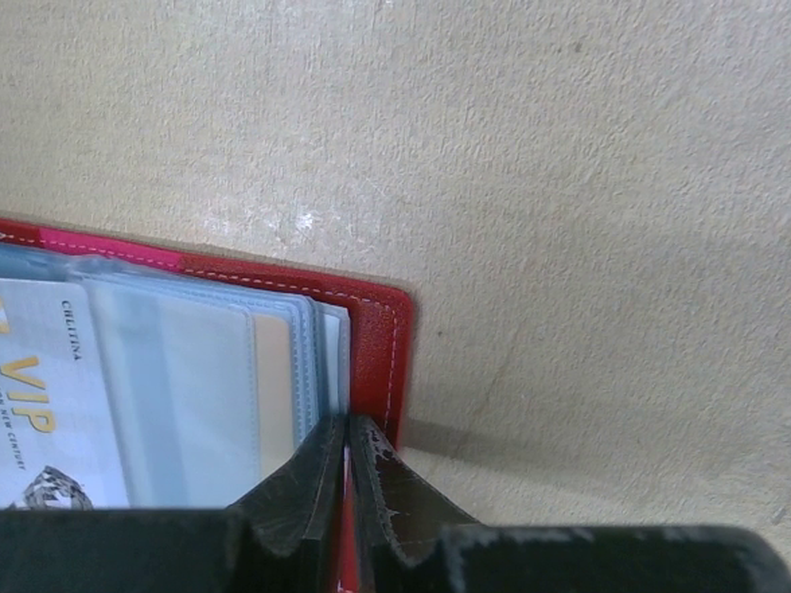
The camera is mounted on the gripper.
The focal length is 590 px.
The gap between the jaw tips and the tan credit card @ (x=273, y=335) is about 32 millimetres.
